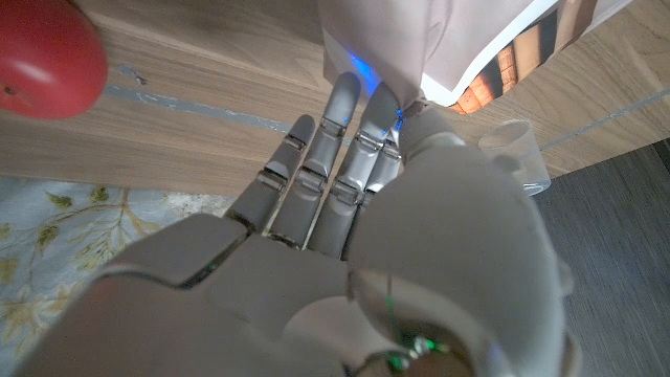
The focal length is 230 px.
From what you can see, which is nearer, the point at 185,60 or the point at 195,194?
the point at 185,60

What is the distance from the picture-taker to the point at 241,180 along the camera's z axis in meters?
0.441

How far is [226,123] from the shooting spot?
0.295 meters

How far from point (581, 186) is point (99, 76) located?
6.664 ft

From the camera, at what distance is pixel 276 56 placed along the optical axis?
0.218 meters

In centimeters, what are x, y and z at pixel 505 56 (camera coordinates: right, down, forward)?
(15.9, -12.4, 22.2)

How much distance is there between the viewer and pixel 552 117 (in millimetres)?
348

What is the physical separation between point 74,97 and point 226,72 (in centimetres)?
11.1

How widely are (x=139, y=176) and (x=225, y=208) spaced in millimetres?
149

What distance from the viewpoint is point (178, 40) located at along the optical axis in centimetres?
19.7

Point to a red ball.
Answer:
(43, 58)

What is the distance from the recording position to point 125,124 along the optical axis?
0.923ft

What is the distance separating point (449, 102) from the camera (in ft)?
0.815

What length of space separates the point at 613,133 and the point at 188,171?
0.735 meters

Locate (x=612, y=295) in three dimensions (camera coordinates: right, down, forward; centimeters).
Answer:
(145.5, 48.6, 123.6)

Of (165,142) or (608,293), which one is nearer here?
(165,142)

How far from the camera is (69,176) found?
1.231ft

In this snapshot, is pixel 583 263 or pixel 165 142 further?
pixel 583 263
